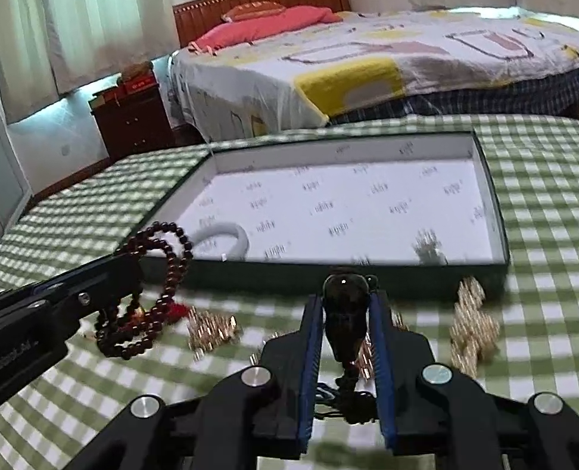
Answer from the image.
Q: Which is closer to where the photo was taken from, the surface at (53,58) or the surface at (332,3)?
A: the surface at (53,58)
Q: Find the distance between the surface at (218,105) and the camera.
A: ~113.2 cm
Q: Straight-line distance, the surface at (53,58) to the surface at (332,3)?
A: ~218.2 cm
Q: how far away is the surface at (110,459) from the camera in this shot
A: ~5.5 cm
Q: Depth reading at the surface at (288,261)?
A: ~24.8 cm
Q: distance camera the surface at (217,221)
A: ~38.7 cm
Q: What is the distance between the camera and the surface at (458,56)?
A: ~72.9 cm
